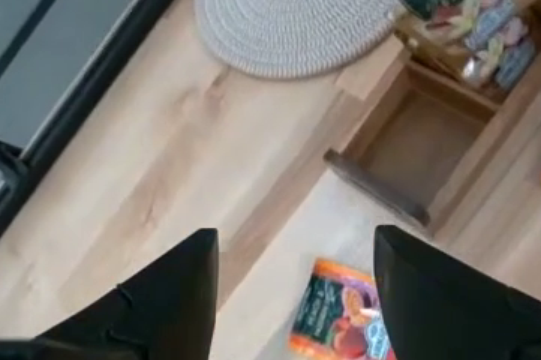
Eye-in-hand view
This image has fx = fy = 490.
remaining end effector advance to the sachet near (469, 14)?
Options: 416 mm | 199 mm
199 mm

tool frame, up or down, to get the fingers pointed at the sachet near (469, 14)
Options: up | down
up

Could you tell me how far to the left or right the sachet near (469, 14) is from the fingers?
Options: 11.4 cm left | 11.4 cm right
11.4 cm right

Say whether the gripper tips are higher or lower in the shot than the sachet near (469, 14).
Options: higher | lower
lower

